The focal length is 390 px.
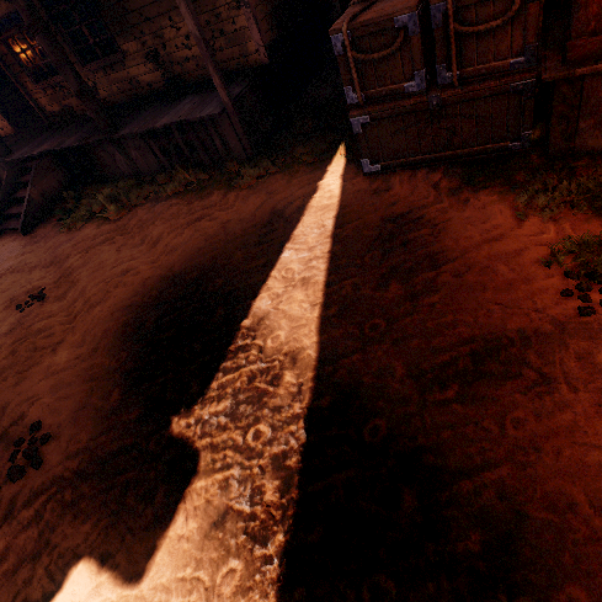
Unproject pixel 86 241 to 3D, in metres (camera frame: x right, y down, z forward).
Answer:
(-3.88, -1.08, 7.15)

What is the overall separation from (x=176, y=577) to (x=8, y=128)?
1393 centimetres

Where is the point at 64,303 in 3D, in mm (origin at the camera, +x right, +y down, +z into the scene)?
(-3512, 28, 5891)

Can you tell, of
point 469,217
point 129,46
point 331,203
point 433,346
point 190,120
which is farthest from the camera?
point 129,46

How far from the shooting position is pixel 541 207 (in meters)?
3.94

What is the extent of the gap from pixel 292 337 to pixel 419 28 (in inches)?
137

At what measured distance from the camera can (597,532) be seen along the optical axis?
2.20 metres

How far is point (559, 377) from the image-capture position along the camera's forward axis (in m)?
2.80

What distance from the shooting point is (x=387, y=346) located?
347cm

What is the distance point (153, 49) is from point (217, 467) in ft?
27.9

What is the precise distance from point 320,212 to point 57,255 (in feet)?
16.8

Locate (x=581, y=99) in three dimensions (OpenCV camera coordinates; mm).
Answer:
(2795, -2012, 3856)

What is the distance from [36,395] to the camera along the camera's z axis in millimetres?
4693

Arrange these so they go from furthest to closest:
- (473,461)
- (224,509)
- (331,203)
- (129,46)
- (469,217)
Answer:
(129,46)
(331,203)
(469,217)
(224,509)
(473,461)

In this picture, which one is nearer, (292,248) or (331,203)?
(292,248)

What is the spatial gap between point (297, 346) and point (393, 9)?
3.65m

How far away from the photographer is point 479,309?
3.42m

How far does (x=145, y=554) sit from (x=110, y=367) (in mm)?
2215

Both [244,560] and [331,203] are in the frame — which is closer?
[244,560]

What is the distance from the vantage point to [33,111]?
11895 mm

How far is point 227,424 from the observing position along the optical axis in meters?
3.52

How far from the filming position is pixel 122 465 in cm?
359

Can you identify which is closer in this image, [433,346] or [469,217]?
[433,346]
